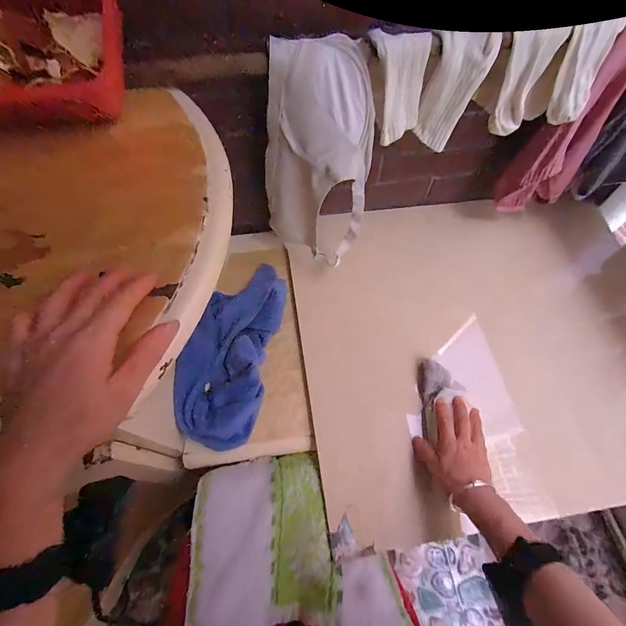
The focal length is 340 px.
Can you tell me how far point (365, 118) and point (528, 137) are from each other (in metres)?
0.320

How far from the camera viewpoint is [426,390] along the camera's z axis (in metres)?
0.527

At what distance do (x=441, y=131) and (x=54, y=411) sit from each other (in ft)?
1.804

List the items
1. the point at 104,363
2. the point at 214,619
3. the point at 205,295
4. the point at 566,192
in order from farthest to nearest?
the point at 566,192
the point at 214,619
the point at 205,295
the point at 104,363

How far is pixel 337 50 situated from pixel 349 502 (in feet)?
2.310

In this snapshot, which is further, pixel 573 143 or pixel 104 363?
pixel 573 143

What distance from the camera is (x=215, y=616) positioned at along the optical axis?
38.3 centimetres

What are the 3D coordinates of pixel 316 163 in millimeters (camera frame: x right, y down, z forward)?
(4, -203, 456)

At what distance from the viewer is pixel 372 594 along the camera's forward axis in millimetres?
414

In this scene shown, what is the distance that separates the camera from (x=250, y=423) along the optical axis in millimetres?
517

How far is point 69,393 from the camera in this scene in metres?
0.194

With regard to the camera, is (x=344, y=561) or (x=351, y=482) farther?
(x=351, y=482)

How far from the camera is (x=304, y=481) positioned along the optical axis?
18.67 inches

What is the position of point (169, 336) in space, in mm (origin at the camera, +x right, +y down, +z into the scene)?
(-106, 18, 248)

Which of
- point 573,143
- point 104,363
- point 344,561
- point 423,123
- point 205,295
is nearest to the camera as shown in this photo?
point 104,363

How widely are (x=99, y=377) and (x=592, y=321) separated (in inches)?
39.39

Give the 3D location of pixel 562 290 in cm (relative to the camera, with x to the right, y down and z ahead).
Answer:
(61.2, -5.5, 82.5)

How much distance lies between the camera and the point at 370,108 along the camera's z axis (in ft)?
1.411

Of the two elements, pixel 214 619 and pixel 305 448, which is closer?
pixel 214 619

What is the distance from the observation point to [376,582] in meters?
0.430

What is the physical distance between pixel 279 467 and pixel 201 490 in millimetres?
109

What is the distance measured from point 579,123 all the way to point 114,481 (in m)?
0.763

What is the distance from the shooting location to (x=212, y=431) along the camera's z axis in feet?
1.631
